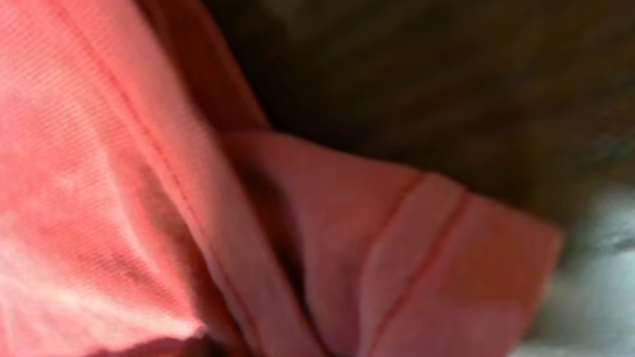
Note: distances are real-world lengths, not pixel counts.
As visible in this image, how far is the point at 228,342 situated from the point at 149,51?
0.163 ft

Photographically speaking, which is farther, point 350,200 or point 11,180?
point 11,180

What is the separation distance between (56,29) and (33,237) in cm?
4.8

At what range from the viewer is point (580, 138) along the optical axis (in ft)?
0.208

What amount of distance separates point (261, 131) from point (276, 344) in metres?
0.035

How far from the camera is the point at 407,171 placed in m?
0.071

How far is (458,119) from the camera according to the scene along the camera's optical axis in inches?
2.68

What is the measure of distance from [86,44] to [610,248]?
0.083m

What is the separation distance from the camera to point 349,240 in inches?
2.77

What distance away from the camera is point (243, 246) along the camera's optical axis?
0.256 ft

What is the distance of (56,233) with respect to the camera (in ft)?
0.319

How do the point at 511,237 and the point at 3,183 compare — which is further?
the point at 3,183

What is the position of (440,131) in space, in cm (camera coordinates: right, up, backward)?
(1.7, 0.7, -7.0)

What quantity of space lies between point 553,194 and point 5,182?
0.330 ft

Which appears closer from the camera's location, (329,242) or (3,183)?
(329,242)

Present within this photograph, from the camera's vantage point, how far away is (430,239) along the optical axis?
0.222 feet

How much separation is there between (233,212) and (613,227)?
5.5cm

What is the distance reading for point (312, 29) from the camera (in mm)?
69

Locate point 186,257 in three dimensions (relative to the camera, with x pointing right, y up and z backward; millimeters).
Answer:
(-23, -14, -84)

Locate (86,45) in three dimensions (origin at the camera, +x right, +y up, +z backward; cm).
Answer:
(-3.6, 2.1, -7.4)

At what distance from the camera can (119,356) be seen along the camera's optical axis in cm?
11.1
